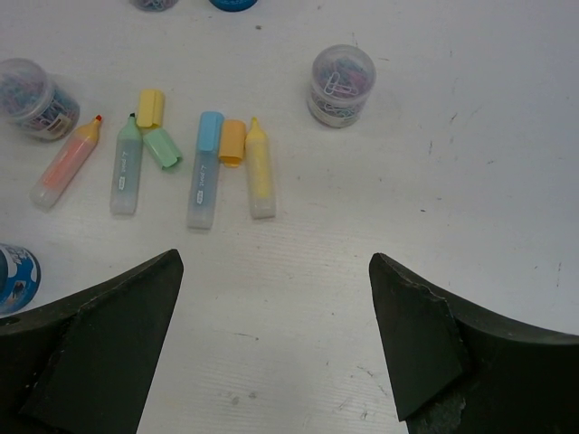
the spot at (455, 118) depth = 372 mm.
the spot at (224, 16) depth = 392 mm.
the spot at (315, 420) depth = 307 mm.
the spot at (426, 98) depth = 377 mm.
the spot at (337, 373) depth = 316 mm.
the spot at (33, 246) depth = 334 mm.
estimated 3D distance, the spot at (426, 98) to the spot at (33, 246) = 423 mm.
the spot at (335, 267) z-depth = 336 mm.
